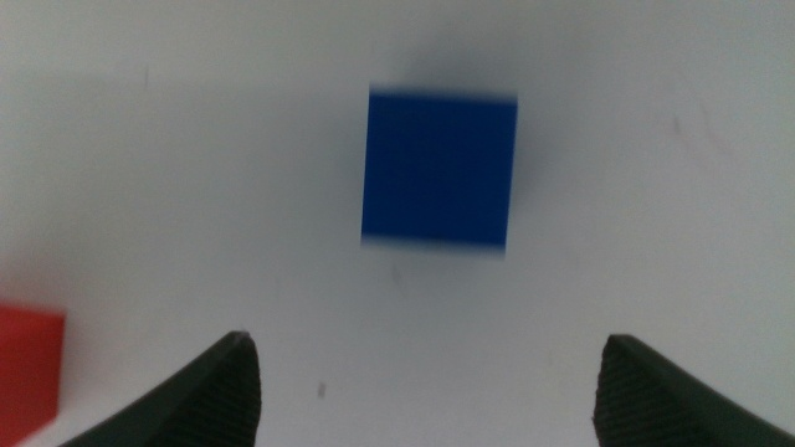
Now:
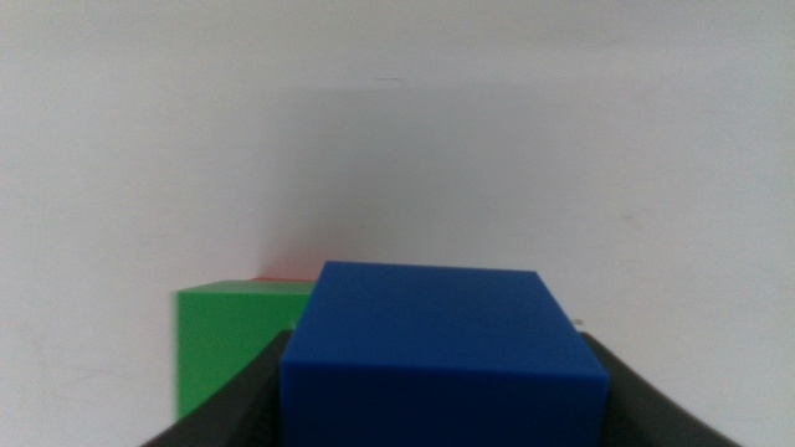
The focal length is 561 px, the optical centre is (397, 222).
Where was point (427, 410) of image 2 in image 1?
moved
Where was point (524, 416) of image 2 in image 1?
moved
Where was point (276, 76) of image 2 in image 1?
out of view
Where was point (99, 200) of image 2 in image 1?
out of view
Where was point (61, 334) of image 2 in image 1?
out of view
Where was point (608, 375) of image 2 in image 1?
on the gripper
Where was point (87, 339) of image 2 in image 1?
out of view
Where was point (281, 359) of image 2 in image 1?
on the gripper
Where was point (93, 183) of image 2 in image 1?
out of view
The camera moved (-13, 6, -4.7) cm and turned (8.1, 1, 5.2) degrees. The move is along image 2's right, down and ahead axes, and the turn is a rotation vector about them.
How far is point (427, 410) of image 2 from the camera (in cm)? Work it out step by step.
Same point in image 1: it moved, so can't triangulate
Estimated depth ≈ 10.1 cm
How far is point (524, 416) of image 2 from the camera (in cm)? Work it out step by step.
Same point in image 1: it moved, so can't triangulate
Estimated depth ≈ 10.2 cm
